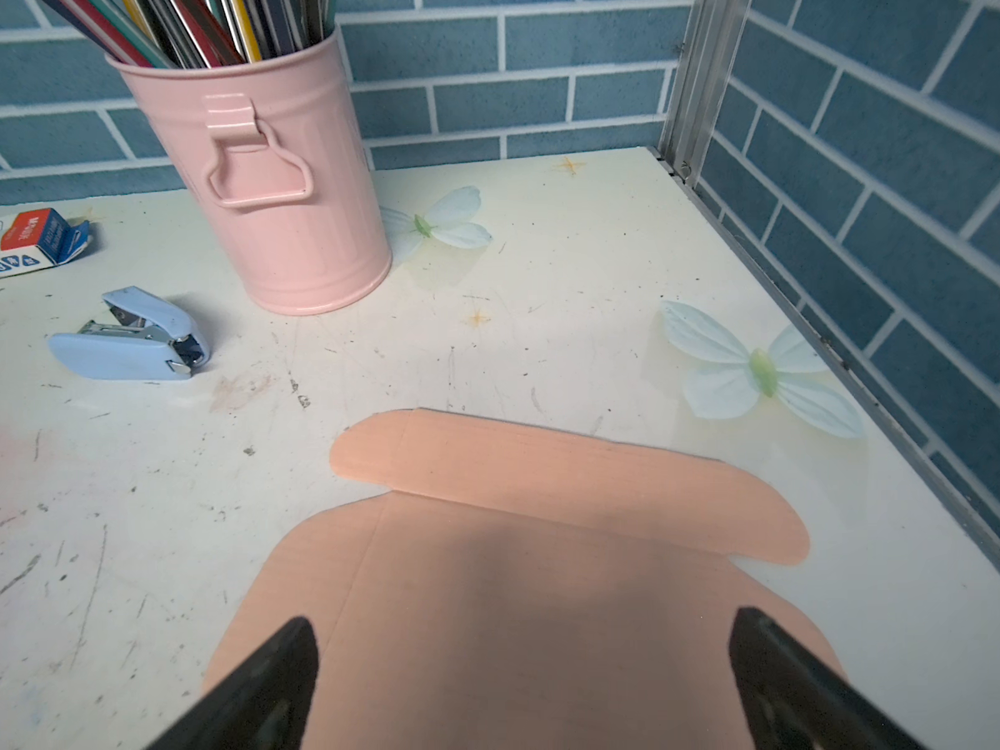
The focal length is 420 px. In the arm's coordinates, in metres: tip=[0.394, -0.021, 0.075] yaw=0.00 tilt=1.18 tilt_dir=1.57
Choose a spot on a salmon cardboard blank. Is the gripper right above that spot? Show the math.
Salmon cardboard blank: pixel (522, 597)
Going straight down, the gripper lands at: (515, 685)
Error right in the picture ≈ 0.003 m
Error up in the picture ≈ 0.026 m
Picture right, in the arm's axes = (cos(yaw), sin(yaw)) = (cos(0.00), sin(0.00)) = (1.000, 0.000)
Picture up, in the arm's axes = (-sin(yaw), cos(yaw)) = (0.000, 1.000)
Move = error right × picture right + error up × picture up = 0.003 × (1.000, 0.000) + 0.026 × (0.000, 1.000) = (0.003, 0.026) m
Goal = tip + move = (0.394, -0.021) + (0.003, 0.026) = (0.397, 0.005) m
Distance to move = √(0.003² + 0.026²) = 0.026 m
Lined up (within 0.02 m)? 0.026 ≥ 0.02, so no
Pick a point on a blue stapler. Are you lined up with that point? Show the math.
Blue stapler: pixel (155, 347)
Going straight down, the gripper lands at: (515, 685)
Error right in the picture ≈ -0.174 m
Error up in the picture ≈ 0.129 m
Picture right, in the arm's axes = (cos(yaw), sin(yaw)) = (cos(0.00), sin(0.00)) = (1.000, 0.000)
Picture up, in the arm's axes = (-sin(yaw), cos(yaw)) = (0.000, 1.000)
Move = error right × picture right + error up × picture up = -0.174 × (1.000, 0.000) + 0.129 × (0.000, 1.000) = (-0.174, 0.129) m
Goal = tip + move = (0.394, -0.021) + (-0.174, 0.129) = (0.220, 0.108) m
Distance to move = √((-0.174)² + 0.129²) = 0.217 m
Lined up (within 0.02 m)? 0.217 ≥ 0.02, so no
